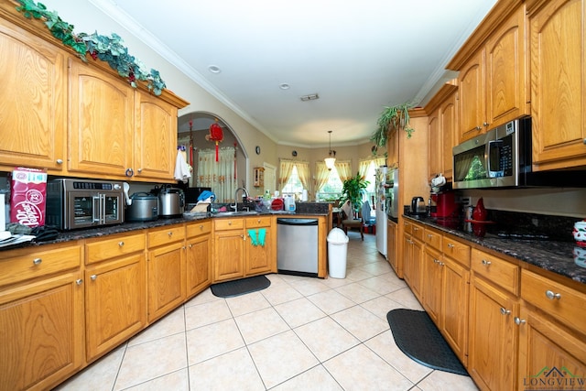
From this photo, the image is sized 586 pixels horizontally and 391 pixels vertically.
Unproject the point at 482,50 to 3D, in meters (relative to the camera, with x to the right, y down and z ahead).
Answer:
(1.44, -1.10, 1.59)

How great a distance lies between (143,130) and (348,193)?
5032 millimetres

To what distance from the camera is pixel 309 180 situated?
7.06 metres

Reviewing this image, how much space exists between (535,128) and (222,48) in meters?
2.86

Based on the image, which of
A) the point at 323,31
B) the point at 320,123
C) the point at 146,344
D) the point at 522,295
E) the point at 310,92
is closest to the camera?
the point at 522,295

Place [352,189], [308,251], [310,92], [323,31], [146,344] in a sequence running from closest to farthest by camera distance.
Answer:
[146,344] < [323,31] < [308,251] < [310,92] < [352,189]

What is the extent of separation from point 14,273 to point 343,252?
8.96 feet

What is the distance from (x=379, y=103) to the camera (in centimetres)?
388

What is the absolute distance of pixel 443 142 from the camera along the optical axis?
2275 millimetres

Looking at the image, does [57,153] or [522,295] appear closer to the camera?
[522,295]

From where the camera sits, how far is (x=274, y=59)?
2.64m

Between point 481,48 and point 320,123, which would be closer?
point 481,48

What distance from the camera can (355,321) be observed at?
6.14 feet

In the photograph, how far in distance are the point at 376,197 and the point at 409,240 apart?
6.46 ft

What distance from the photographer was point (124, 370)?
4.42ft

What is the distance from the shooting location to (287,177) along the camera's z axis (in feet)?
22.0

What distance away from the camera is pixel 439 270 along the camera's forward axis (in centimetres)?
164

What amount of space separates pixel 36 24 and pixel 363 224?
591 centimetres

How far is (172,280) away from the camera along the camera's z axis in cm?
196

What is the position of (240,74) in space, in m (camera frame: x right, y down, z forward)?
(-0.74, -1.70, 2.95)

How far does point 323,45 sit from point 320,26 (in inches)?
11.4

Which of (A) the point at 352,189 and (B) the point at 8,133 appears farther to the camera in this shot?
(A) the point at 352,189

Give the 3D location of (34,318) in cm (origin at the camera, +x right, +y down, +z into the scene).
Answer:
(-135, 64, 109)
